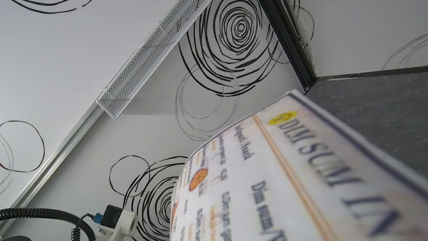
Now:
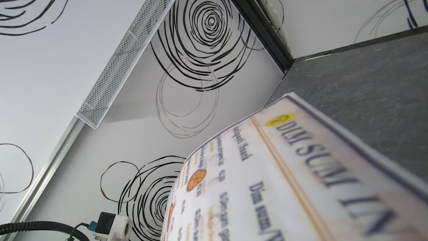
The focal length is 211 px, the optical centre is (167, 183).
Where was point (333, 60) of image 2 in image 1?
[359, 84]
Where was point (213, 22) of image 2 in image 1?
[242, 29]
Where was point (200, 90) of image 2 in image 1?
[221, 95]
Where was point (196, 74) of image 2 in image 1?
[219, 78]
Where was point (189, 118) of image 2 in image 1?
[206, 122]
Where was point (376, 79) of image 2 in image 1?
[404, 109]
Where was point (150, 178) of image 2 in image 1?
[160, 176]
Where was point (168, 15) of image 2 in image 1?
[200, 15]
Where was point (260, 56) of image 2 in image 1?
[284, 69]
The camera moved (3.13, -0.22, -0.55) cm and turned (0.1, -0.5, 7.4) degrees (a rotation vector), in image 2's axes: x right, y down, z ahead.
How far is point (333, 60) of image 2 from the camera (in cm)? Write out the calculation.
Same point in image 1: (359, 84)
Lens distortion: small, but non-square pixels can throw off triangulation
Depth ≈ 48.7 cm
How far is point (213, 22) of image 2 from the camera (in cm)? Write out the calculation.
Same point in image 1: (242, 29)
Lens distortion: small, but non-square pixels can throw off triangulation
Depth ≈ 57.0 cm
